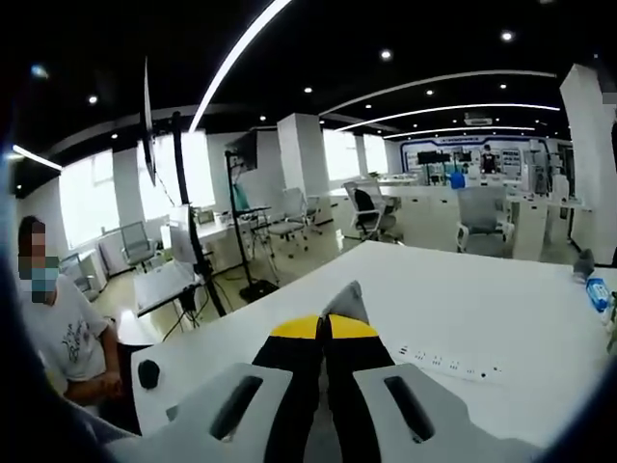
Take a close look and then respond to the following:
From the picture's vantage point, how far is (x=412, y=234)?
8.457ft

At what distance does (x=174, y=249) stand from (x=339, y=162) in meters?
5.184

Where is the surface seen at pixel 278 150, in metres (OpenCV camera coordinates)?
(-1.034, -1.868, 4.876)

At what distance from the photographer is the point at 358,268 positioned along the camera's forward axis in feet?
2.614

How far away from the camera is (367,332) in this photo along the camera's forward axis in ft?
0.278

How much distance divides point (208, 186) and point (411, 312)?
4370 mm

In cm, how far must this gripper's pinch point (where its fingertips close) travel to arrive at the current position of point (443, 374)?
36.7

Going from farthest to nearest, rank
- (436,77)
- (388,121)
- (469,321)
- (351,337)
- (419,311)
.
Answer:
1. (388,121)
2. (436,77)
3. (419,311)
4. (469,321)
5. (351,337)

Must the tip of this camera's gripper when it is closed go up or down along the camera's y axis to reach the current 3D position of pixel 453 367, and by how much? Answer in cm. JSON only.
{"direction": "down", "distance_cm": 23.9}

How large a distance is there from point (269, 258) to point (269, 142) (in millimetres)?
3169

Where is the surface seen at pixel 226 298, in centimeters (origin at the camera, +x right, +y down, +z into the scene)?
(-101.6, 81.8, 195.3)

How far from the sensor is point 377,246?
0.997 metres

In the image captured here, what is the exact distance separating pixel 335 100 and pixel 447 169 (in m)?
3.441

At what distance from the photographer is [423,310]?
477 millimetres

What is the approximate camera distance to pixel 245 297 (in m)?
1.783

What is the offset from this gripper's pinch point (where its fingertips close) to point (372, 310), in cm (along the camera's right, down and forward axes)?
(14.3, 19.1, 40.2)

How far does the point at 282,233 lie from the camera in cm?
289.5

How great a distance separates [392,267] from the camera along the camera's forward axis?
29.81 inches

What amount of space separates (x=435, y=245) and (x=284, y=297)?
2322 millimetres

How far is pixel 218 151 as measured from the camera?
395.0 cm

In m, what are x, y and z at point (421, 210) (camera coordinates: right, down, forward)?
(1.337, -0.173, 2.390)

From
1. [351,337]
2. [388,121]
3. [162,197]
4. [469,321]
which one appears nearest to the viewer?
[351,337]

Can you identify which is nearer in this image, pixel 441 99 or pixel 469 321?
pixel 469 321

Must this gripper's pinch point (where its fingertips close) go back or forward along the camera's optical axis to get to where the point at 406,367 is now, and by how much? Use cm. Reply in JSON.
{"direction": "back", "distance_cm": 7.2}

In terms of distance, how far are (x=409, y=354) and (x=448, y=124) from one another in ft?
21.574

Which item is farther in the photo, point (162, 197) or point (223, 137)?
point (223, 137)

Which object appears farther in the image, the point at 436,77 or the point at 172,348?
the point at 436,77
